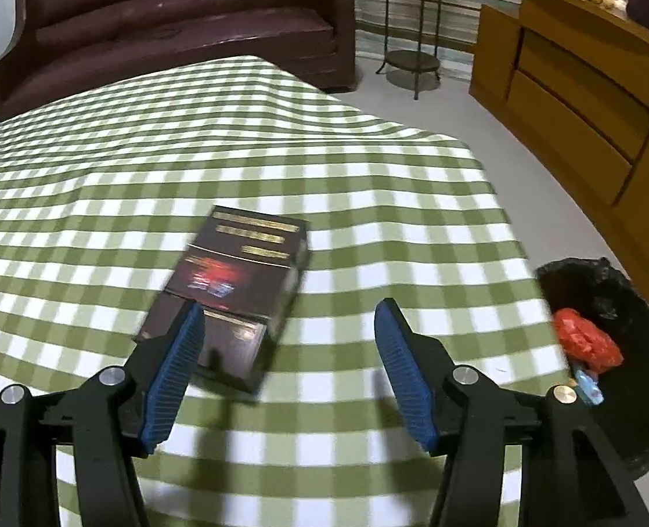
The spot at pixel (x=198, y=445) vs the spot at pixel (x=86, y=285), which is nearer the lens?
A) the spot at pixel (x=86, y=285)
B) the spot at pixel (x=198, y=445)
B
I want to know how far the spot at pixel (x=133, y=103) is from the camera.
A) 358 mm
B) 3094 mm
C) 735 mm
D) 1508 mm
A
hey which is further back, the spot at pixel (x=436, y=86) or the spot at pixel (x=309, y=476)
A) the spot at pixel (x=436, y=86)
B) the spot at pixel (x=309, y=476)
A
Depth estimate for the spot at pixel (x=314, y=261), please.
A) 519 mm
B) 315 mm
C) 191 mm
C
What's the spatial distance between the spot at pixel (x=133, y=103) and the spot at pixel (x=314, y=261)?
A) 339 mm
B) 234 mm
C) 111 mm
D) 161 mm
A
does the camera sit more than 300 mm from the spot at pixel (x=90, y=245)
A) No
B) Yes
A
